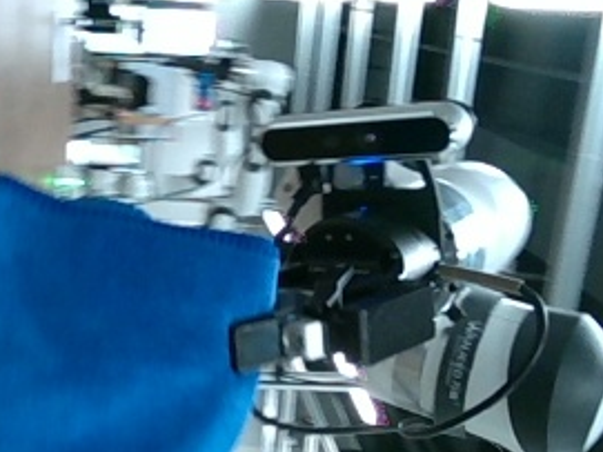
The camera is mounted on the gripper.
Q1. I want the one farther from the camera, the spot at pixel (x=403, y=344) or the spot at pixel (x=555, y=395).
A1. The spot at pixel (x=555, y=395)

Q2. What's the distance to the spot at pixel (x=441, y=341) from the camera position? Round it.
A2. Approx. 21 in

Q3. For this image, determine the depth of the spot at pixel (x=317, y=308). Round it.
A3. Approx. 15 in

